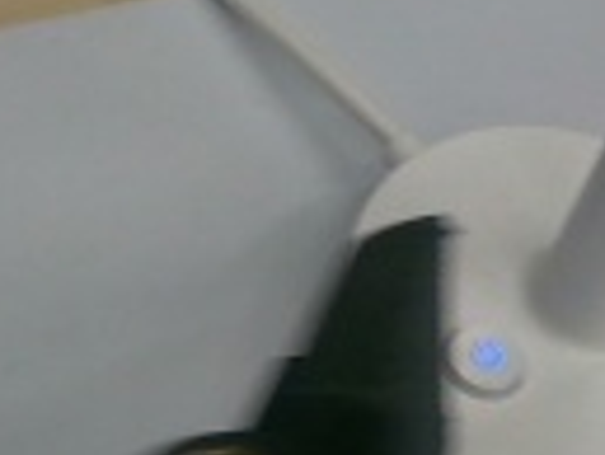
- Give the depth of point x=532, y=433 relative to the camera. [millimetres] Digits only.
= 190
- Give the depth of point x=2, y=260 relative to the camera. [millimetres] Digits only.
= 237
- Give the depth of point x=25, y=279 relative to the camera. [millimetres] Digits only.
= 235
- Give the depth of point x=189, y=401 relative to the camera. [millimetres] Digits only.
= 221
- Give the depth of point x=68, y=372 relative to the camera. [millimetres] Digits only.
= 223
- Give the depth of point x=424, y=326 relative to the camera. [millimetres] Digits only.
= 86
